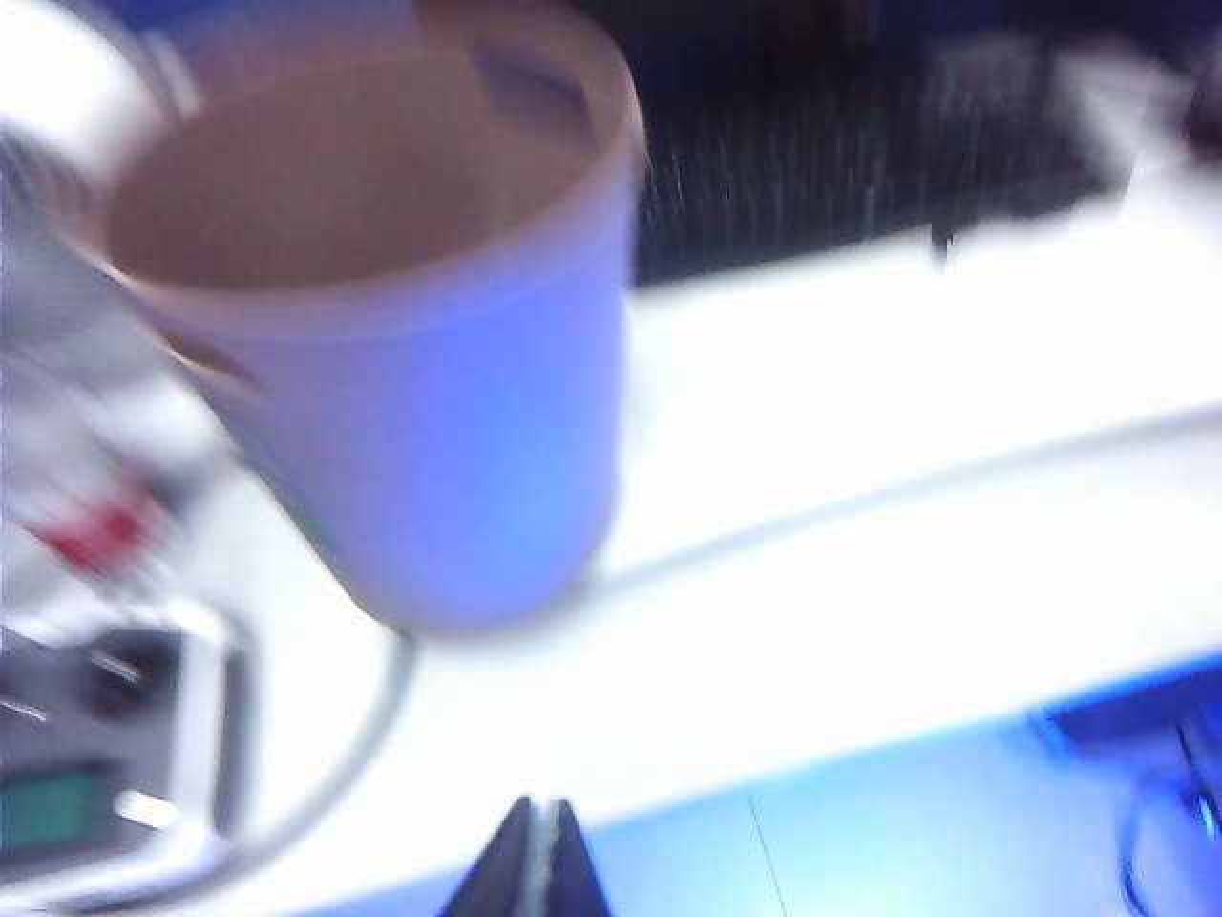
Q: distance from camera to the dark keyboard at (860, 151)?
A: 0.664 m
